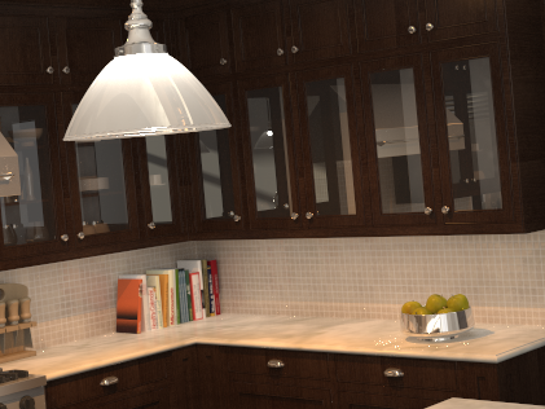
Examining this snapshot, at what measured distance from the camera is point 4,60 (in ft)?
17.0

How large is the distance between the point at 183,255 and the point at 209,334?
2.74ft

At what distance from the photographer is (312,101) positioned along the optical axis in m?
5.30

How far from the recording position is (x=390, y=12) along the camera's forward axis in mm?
4946

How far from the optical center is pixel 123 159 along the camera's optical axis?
564cm

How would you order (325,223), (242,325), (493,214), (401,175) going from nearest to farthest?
1. (493,214)
2. (401,175)
3. (325,223)
4. (242,325)

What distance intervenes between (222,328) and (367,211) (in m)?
1.07

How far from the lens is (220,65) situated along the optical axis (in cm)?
569

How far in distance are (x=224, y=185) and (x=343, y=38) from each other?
1.06 meters

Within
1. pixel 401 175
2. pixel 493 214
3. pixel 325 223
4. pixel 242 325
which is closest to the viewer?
pixel 493 214

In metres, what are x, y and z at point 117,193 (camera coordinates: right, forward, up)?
(-0.76, 5.61, 0.06)

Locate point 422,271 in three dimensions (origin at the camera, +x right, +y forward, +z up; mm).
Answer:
(701, 5320, -309)

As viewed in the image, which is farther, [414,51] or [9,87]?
[9,87]

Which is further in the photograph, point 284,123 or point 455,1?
point 284,123

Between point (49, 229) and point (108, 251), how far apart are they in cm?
35

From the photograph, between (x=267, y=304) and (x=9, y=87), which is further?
(x=267, y=304)

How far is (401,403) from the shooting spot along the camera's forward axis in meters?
4.71

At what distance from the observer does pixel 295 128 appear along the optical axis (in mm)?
5378

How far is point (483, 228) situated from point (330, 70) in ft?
3.45

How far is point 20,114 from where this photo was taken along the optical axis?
5.22 metres

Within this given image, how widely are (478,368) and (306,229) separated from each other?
1.27 metres

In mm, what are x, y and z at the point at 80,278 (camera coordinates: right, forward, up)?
(-958, 5801, -370)

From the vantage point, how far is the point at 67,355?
5.34 m
